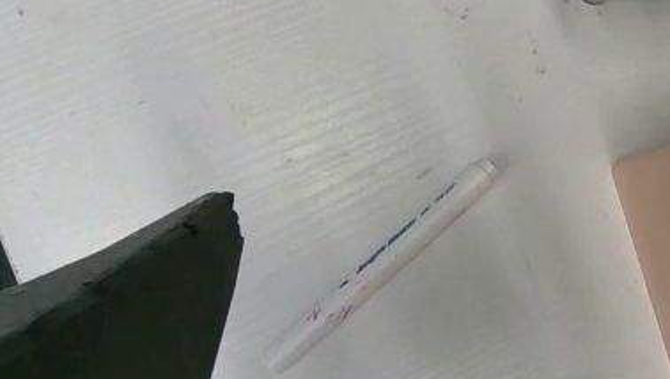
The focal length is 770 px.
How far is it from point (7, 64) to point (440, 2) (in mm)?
185

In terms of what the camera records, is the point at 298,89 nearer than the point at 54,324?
No

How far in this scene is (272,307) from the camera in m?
0.333

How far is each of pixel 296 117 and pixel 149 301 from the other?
0.743 ft

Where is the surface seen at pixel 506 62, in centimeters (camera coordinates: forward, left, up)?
(33.3, -7.7, 5.7)

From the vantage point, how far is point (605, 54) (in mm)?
331

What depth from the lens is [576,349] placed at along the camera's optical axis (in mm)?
325

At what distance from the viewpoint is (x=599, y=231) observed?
0.327 meters

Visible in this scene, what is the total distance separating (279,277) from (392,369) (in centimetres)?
6.1

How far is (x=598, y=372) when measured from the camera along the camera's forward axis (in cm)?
32.4

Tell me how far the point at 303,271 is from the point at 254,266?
0.068 ft

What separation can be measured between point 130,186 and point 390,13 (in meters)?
0.133

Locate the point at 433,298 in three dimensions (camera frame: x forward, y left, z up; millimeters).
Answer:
(330, -43, -46)

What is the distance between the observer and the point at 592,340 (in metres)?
0.325

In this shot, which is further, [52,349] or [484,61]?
[484,61]

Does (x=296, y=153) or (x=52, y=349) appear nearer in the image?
(x=52, y=349)

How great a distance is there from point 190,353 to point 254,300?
204 millimetres

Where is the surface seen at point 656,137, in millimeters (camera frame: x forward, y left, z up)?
(328, -146, 23)

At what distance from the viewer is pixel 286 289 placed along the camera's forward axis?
13.13 inches

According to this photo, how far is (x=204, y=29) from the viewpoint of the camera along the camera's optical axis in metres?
0.341

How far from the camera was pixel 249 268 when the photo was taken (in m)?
0.335
